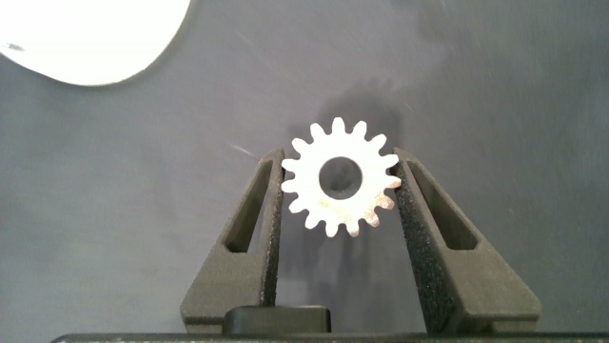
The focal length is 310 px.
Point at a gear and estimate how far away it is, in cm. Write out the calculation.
Pixel: (339, 144)
Edges: (341, 118), (341, 223)
Size in the image = 223 - 118 = 105 px
Physical size: about 3.6 cm
Distance = focal length * physical size / size in the image = 310 * 3.6 / 105 = 10.6 cm
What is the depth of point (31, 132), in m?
0.20
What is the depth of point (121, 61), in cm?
17.6
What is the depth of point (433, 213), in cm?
9.6
